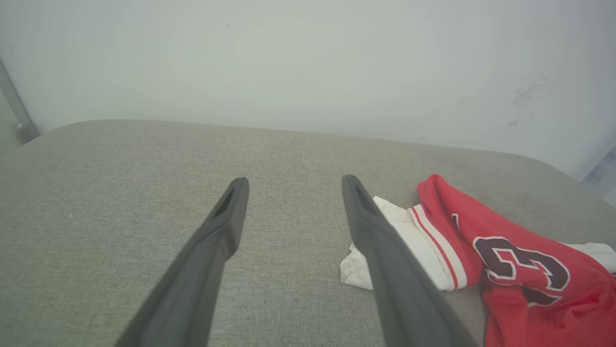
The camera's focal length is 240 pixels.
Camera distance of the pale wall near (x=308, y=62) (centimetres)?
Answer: That's 57.4 centimetres.
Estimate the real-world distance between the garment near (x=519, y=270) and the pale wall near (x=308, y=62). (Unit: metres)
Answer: Best guess: 0.542 metres.
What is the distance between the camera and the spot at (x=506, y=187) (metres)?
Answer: 0.400 metres or so.
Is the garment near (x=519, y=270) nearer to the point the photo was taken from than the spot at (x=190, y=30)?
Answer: yes
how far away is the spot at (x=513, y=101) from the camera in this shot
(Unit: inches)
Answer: 26.5 inches from the camera.
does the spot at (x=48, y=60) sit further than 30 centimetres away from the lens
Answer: yes
